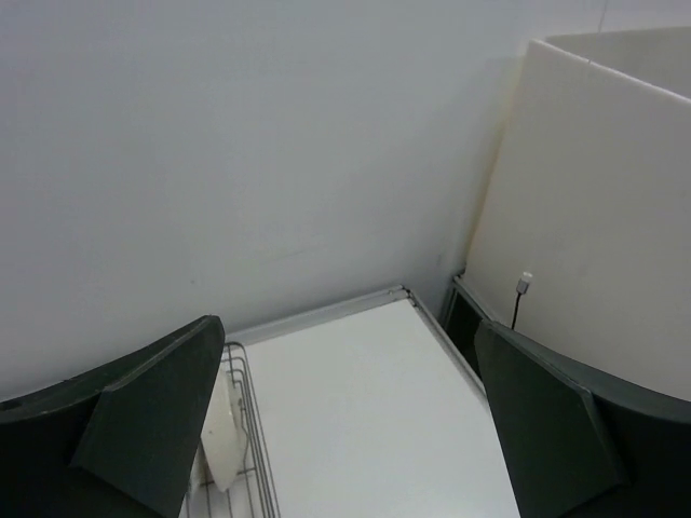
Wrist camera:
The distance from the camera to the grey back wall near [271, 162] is 29 inches.
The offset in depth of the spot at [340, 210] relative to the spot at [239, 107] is 8 inches.
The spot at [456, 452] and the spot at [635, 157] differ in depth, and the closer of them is the spot at [635, 157].
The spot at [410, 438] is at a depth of 30 inches.
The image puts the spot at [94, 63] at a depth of 21 inches.
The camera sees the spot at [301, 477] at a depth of 27 inches.
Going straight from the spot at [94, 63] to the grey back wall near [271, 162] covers 11 inches.
